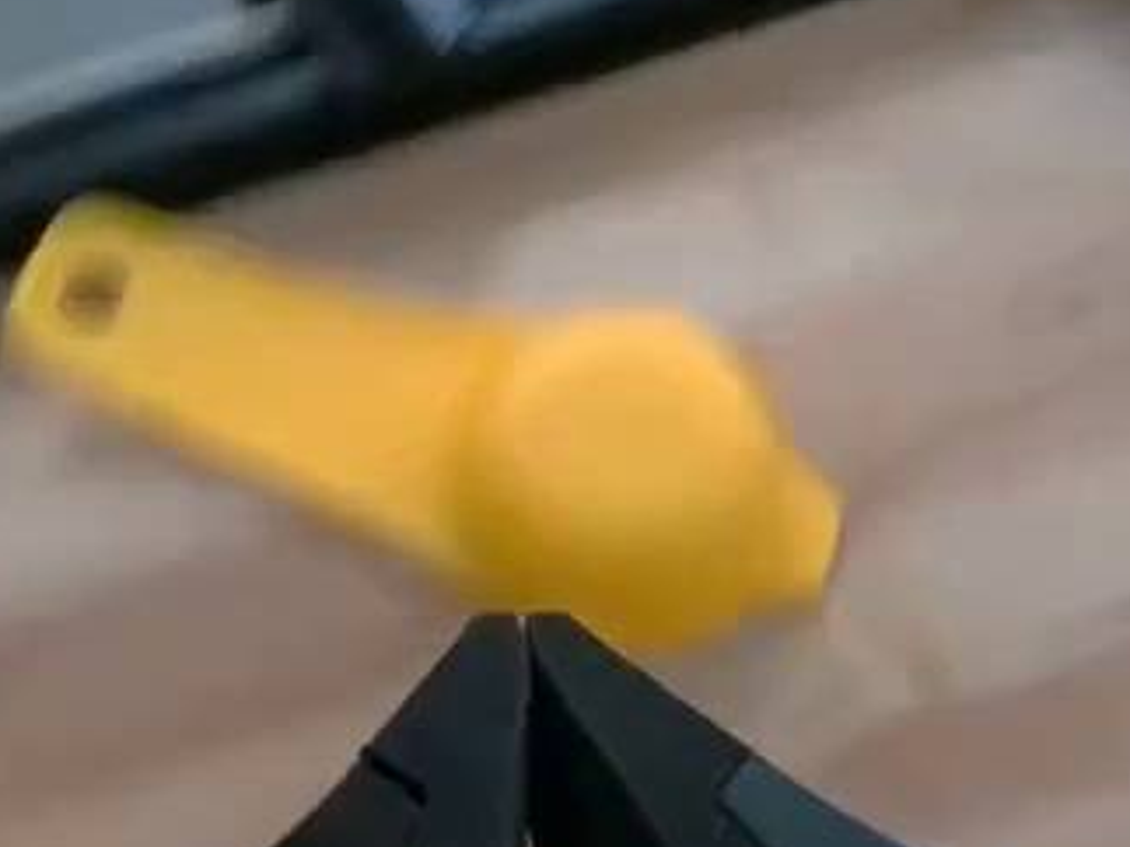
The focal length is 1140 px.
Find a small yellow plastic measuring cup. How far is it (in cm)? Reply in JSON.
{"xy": [561, 456], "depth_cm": 16.5}
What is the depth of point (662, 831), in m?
0.064
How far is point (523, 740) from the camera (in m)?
0.078
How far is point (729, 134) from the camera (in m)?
0.207
